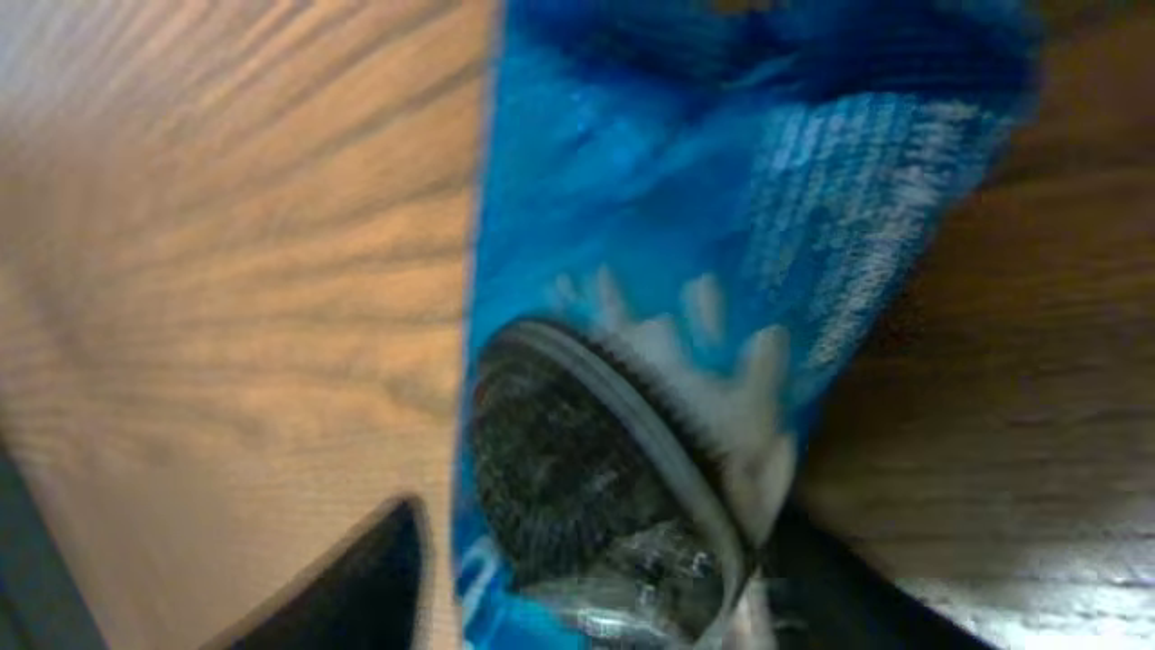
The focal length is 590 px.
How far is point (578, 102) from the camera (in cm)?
6.3
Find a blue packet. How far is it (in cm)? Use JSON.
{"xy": [740, 152], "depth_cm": 5.4}
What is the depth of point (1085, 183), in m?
0.06
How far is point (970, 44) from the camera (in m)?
0.06
